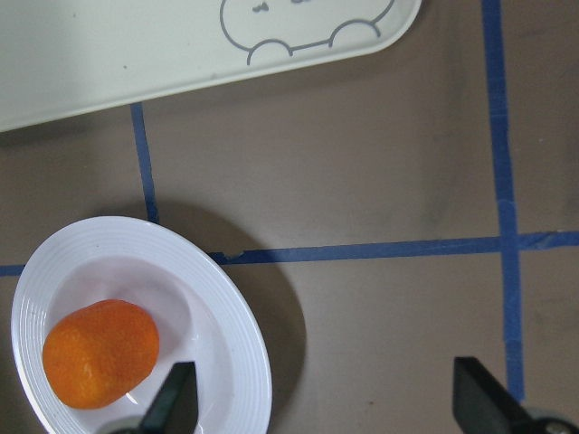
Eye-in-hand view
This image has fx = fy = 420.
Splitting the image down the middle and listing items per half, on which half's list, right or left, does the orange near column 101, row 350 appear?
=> left
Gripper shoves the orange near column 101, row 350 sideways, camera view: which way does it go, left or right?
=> left
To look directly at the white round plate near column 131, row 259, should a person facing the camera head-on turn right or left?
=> right
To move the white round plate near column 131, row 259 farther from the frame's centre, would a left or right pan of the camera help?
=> right
